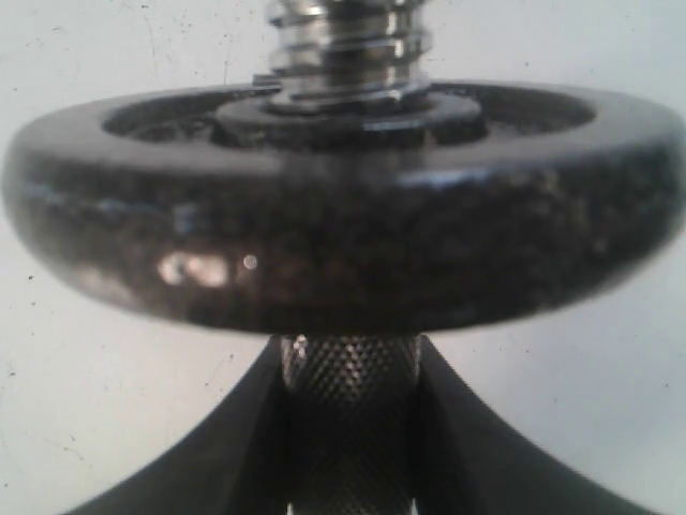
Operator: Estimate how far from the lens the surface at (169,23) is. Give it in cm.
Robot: ~15.7cm
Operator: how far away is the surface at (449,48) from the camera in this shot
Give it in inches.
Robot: ~7.1in
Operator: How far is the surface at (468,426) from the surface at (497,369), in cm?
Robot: ~10.6cm
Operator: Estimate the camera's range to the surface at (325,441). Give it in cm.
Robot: ~8.5cm
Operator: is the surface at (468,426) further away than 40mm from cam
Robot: yep
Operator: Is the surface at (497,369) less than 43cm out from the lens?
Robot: yep
